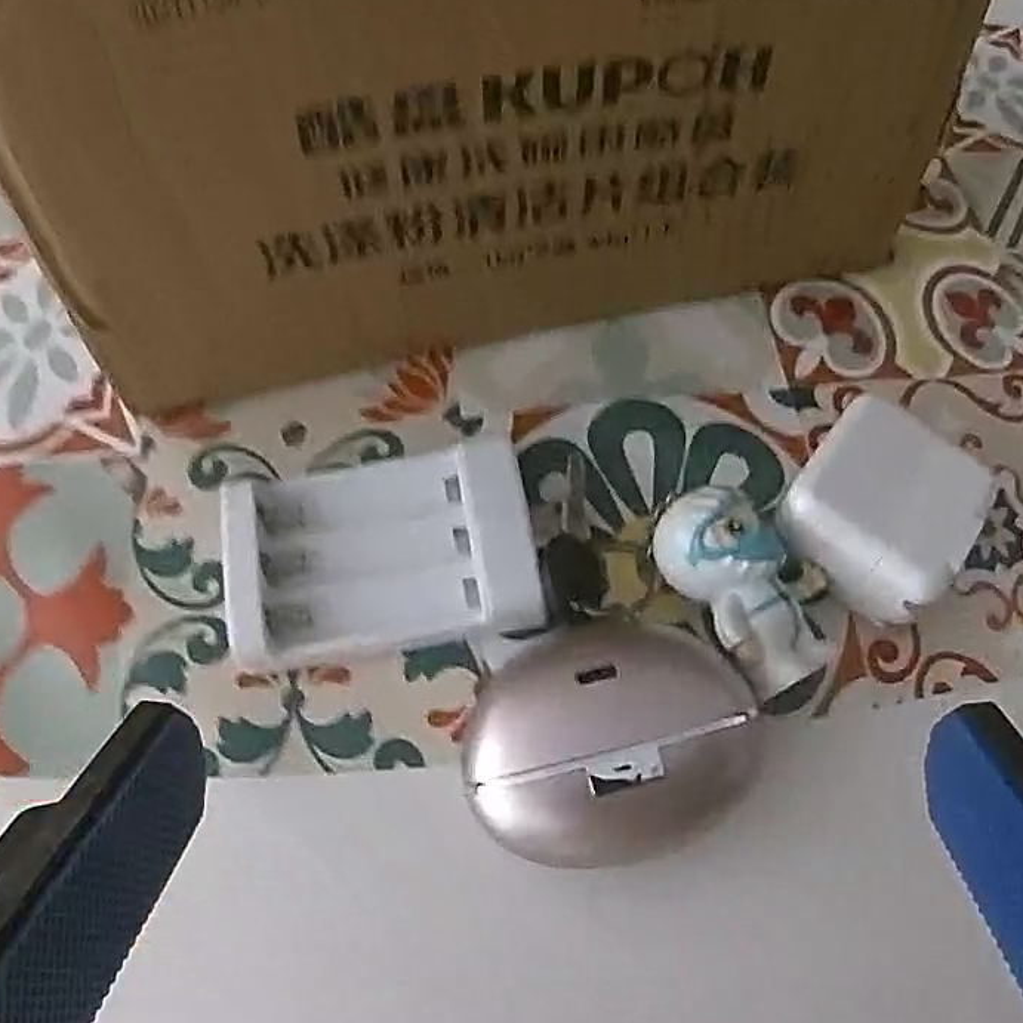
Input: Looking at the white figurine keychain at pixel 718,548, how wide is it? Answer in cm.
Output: approx. 2.3 cm
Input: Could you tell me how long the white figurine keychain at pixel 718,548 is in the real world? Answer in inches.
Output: approx. 2.0 in
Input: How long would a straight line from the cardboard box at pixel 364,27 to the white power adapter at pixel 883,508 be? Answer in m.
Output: approx. 0.151 m
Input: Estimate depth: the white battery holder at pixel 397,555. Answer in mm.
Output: approx. 218 mm
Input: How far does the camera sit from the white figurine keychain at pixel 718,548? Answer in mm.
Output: approx. 200 mm
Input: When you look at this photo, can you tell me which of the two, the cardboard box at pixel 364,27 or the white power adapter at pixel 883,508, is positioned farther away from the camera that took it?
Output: the white power adapter
